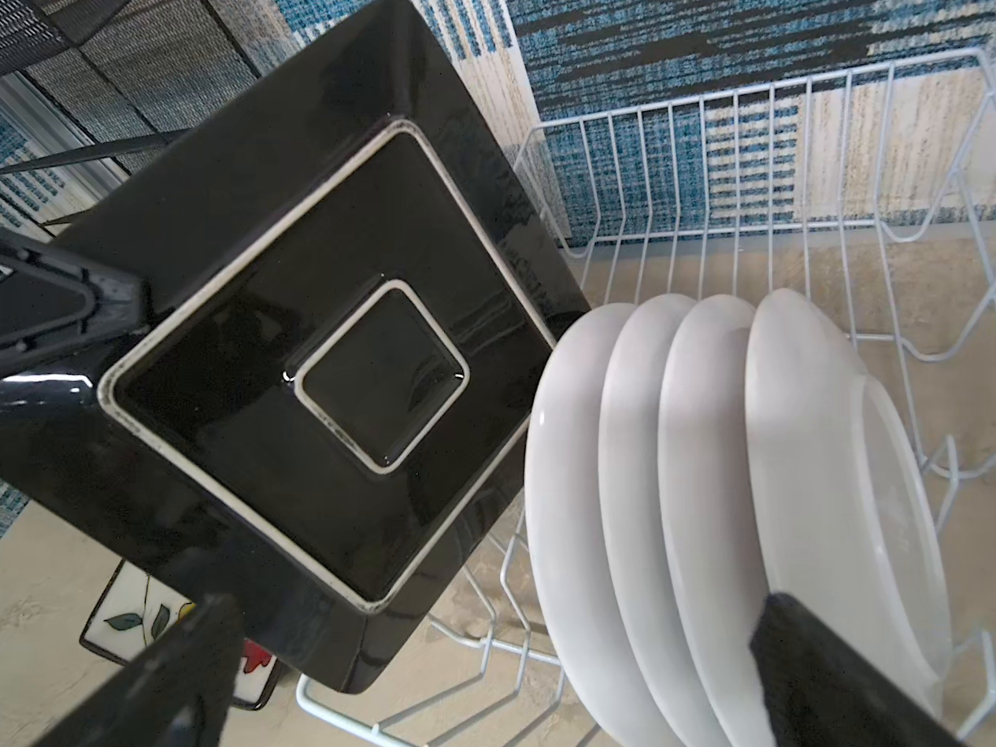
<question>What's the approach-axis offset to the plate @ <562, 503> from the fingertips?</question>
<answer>About 9.1 centimeters, forward only.</answer>
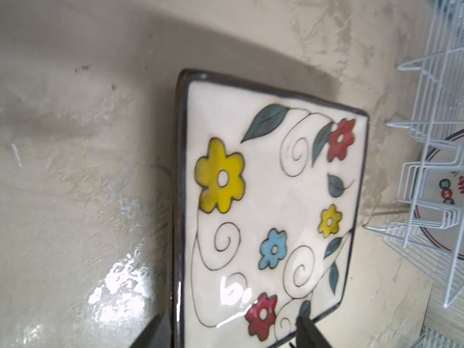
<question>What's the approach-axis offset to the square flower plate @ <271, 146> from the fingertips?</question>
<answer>About 11.2 centimeters, forward only.</answer>
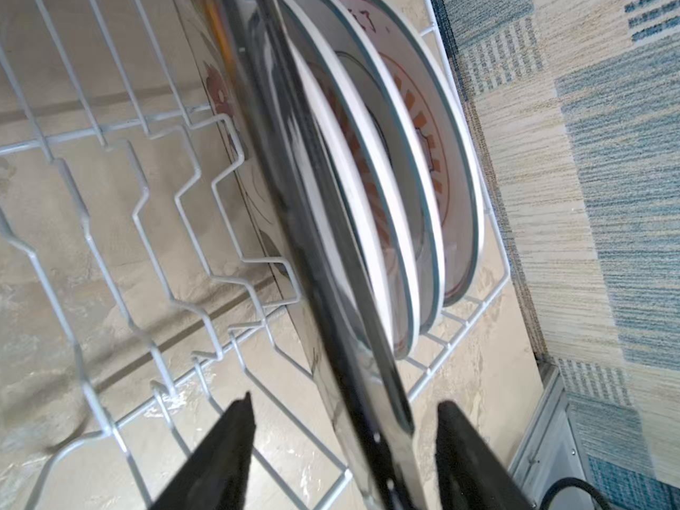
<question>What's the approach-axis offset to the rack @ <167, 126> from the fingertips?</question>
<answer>About 18.9 centimeters, forward only.</answer>
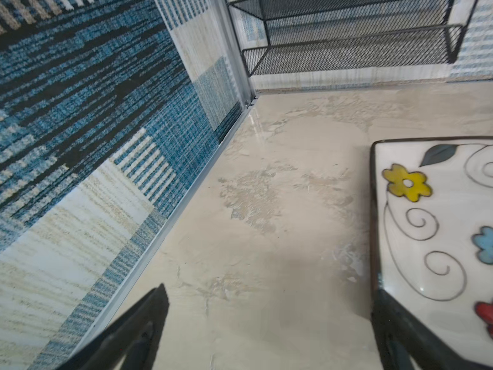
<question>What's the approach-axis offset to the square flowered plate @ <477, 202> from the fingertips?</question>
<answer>About 11.0 centimeters, forward only.</answer>
